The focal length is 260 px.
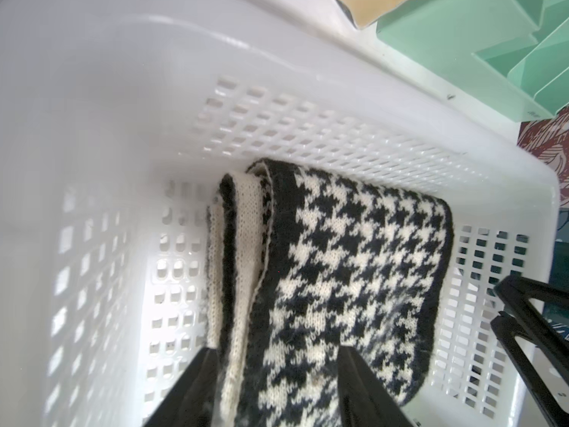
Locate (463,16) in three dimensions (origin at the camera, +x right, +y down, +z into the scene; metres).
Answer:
(0.135, -0.138, 0.194)

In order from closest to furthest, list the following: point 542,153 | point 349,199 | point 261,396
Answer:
1. point 261,396
2. point 349,199
3. point 542,153

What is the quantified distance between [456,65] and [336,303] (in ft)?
0.855

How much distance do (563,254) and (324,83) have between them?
35.5 cm

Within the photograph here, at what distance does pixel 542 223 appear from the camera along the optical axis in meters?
0.213

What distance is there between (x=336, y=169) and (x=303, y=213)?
0.041m

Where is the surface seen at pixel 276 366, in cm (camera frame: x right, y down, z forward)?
(-0.4, 7.9, 14.1)

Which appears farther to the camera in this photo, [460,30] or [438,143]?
[460,30]

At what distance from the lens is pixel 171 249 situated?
0.162m

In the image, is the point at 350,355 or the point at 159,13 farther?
the point at 350,355

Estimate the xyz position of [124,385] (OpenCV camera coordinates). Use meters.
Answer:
(-0.093, 0.093, 0.147)

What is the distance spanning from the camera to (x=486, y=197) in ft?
0.743

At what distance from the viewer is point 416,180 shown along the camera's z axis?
0.627 feet

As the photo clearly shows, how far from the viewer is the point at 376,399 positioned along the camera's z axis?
69mm

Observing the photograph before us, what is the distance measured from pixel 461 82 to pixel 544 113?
170mm

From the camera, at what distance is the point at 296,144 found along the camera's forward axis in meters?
0.129

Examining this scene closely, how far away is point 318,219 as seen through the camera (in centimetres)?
14.5

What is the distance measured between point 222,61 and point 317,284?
119mm

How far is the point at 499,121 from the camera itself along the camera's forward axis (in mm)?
377

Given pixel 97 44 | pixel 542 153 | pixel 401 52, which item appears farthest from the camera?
pixel 542 153

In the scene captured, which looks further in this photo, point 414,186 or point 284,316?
point 414,186

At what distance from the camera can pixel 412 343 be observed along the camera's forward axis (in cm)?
21.8

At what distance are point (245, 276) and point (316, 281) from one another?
4.5 centimetres
